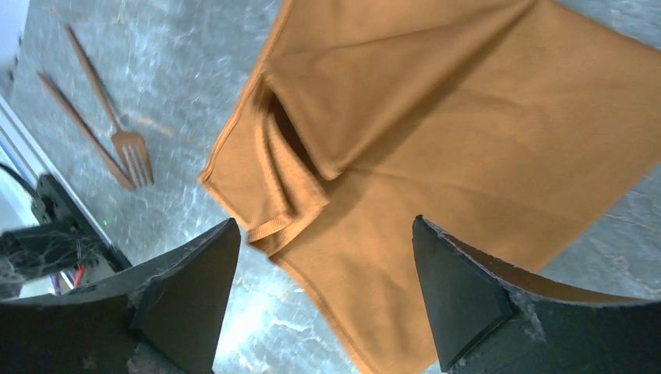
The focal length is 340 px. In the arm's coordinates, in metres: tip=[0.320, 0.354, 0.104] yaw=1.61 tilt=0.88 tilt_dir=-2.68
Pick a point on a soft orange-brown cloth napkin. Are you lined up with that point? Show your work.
Soft orange-brown cloth napkin: at (462, 112)
Going straight down, the gripper lands at: (385, 199)
Offset right in the picture ≈ 0.048 m
Offset up in the picture ≈ 0.057 m
Picture right, in the arm's axes = (cos(yaw), sin(yaw)) = (cos(1.61), sin(1.61)) = (-0.039, 0.999)
Picture up, in the arm's axes = (-sin(yaw), cos(yaw)) = (-0.999, -0.039)
Move = offset right × picture right + offset up × picture up = 0.048 × (-0.039, 0.999) + 0.057 × (-0.999, -0.039) = (-0.059, 0.046) m
Goal = tip + move = (0.320, 0.354) + (-0.059, 0.046) = (0.261, 0.400) m
Length of the move = √((-0.059)² + 0.046²) = 0.075 m
Lined up (within 0.02 m)? 0.075 ≥ 0.02, so no
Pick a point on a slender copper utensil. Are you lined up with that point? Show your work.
Slender copper utensil: at (54, 89)
Going straight down, the gripper lands at: (385, 199)
Offset right in the picture ≈ -0.418 m
Offset up in the picture ≈ 0.108 m
Picture right, in the arm's axes = (cos(yaw), sin(yaw)) = (cos(1.61), sin(1.61)) = (-0.039, 0.999)
Picture up, in the arm's axes = (-sin(yaw), cos(yaw)) = (-0.999, -0.039)
Move = offset right × picture right + offset up × picture up = -0.418 × (-0.039, 0.999) + 0.108 × (-0.999, -0.039) = (-0.092, -0.422) m
Goal = tip + move = (0.320, 0.354) + (-0.092, -0.422) = (0.228, -0.068) m
Length of the move = √((-0.092)² + (-0.422)²) = 0.432 m
Lined up (within 0.02 m)? 0.432 ≥ 0.02, so no
